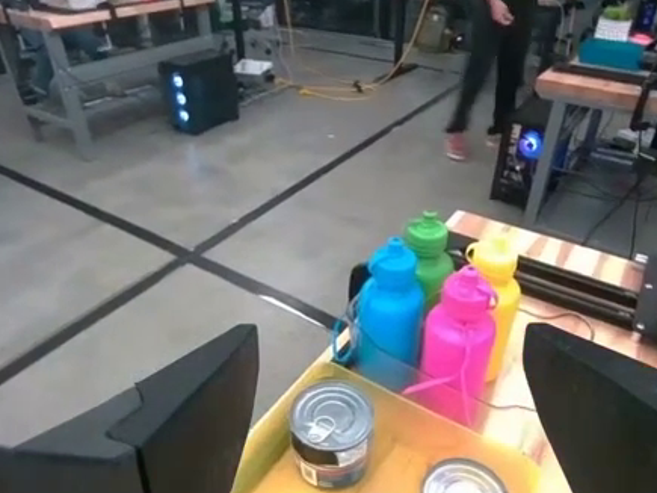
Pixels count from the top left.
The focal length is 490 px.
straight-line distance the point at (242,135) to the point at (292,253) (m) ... 1.7
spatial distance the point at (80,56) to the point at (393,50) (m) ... 3.5
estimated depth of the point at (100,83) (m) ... 3.8
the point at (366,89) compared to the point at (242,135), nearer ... point at (242,135)
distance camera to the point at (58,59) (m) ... 3.1
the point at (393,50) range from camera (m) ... 5.8
